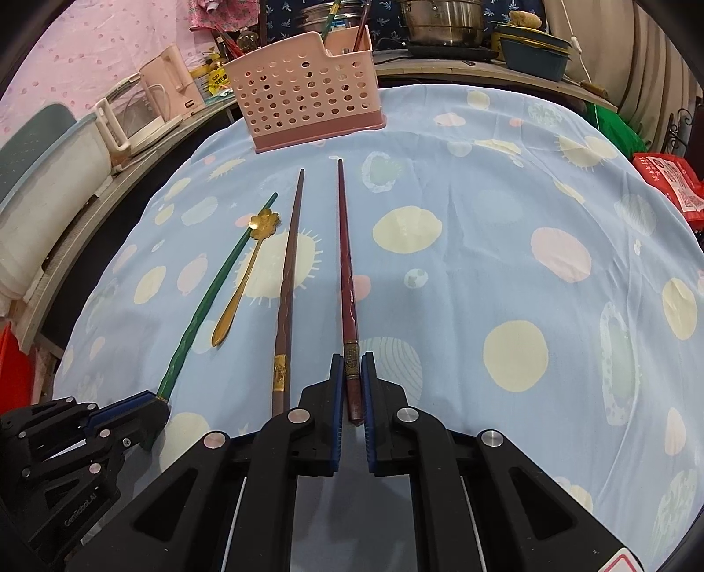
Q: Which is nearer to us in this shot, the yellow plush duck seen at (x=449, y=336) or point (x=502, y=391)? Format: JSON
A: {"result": null}
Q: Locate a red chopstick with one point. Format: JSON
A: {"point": [346, 264]}
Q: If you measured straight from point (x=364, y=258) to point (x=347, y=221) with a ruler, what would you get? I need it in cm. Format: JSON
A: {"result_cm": 4.2}
